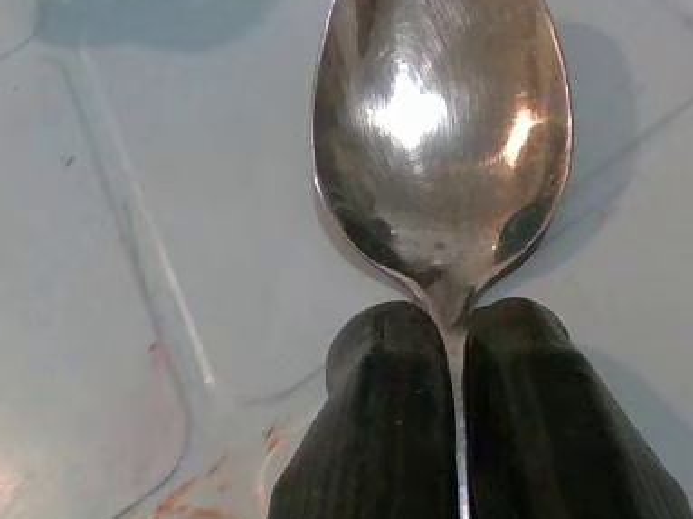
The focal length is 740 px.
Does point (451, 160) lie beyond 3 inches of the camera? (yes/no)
yes
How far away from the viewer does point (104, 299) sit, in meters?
approx. 0.123 meters
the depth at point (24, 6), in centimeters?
approx. 16.7 centimeters
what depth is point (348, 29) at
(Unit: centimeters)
approx. 11.9 centimeters
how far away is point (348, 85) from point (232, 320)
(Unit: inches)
approx. 1.6 inches
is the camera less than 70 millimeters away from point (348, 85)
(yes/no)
no
